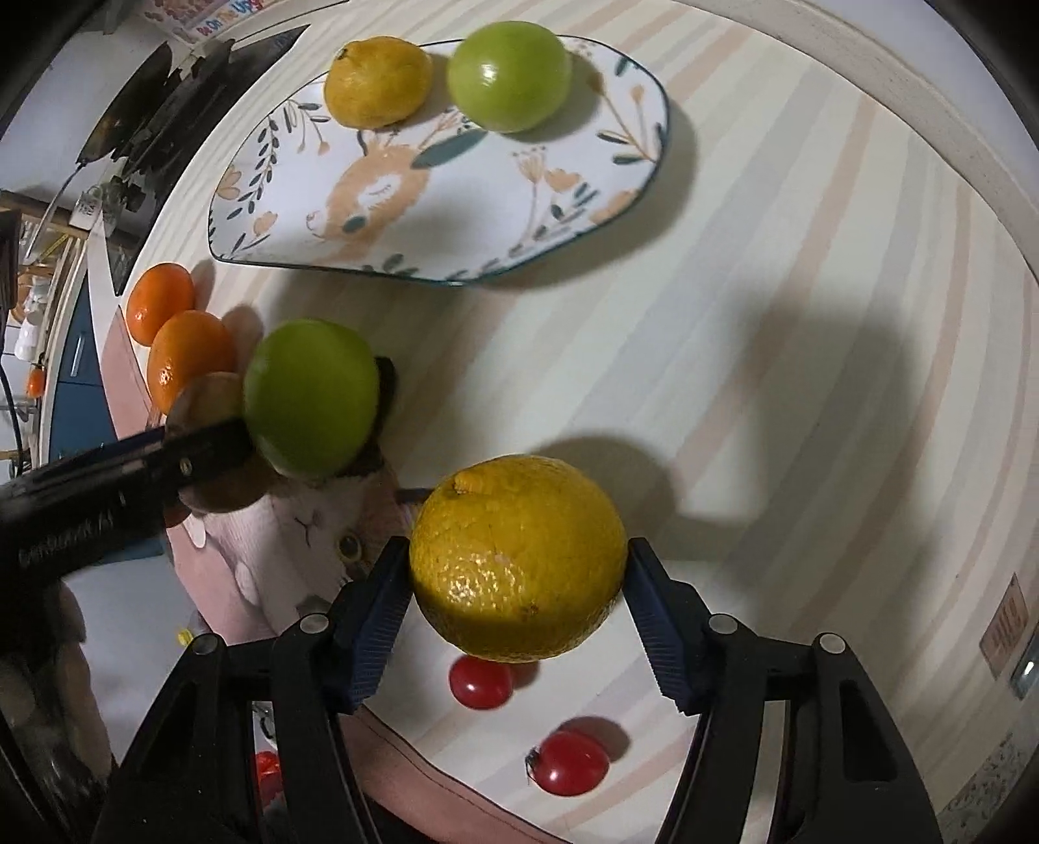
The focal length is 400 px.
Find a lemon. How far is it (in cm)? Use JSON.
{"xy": [517, 543], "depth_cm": 8.7}
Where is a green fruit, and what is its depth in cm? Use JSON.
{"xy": [312, 379], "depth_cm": 12.1}
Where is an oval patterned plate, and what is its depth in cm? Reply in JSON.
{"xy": [434, 197], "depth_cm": 15.5}
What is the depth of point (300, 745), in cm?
4.0
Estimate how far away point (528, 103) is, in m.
0.115
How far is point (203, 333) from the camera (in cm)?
16.2
